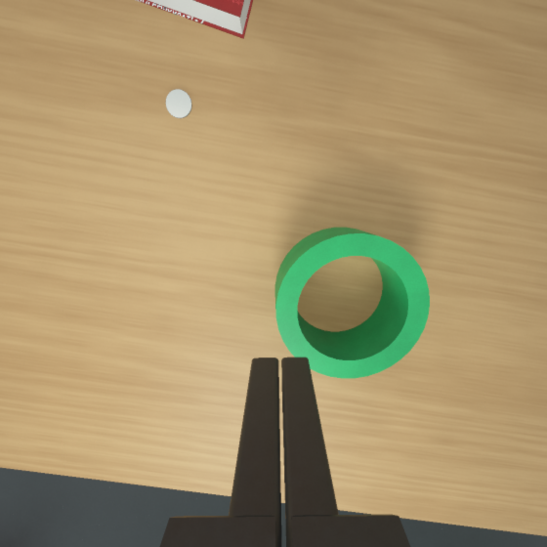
Q: depth of the coin at (179, 104)
A: around 21.0 centimetres
Q: Point (323, 30) vs point (170, 357): is the first one nearer the camera? True or false?
A: true
Q: Find the depth of point (262, 222).
A: around 23.3 centimetres
Q: Tell me how far it is between the coin at (179, 104) and point (361, 83).
A: around 13.2 centimetres
Q: Need depth of point (145, 439) from the camera.
A: around 28.1 centimetres
Q: At what distance from the camera does point (316, 154) appear?
A: around 22.1 centimetres
